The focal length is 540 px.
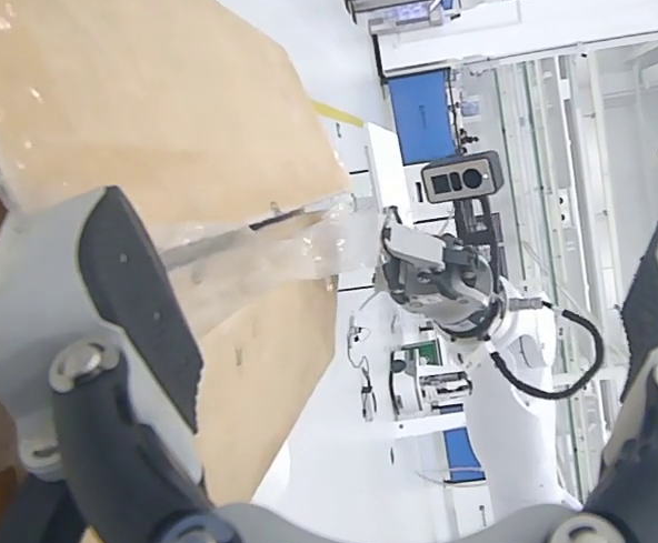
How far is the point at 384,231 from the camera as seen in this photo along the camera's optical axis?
1.173 ft

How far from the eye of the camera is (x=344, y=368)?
3625 mm

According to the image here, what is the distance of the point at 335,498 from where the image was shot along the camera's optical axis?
10.467 feet

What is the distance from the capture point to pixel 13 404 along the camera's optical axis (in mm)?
92

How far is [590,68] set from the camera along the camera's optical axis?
5887 mm

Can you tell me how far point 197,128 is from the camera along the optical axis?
0.199 metres

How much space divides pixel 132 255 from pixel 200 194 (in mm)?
92

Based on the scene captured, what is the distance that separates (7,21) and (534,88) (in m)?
7.264

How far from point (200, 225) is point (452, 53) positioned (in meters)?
5.976

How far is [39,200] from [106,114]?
0.137ft

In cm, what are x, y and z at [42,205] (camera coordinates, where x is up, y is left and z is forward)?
(1.4, 6.2, 12.2)

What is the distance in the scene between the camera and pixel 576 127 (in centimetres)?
622.8

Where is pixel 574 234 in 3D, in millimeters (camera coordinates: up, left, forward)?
(455, -3208, 6648)

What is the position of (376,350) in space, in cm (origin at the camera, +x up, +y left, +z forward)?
(-64.6, -40.1, 447.5)

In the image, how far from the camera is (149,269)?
10.4 centimetres

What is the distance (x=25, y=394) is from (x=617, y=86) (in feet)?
23.121

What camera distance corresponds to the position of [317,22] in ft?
12.660
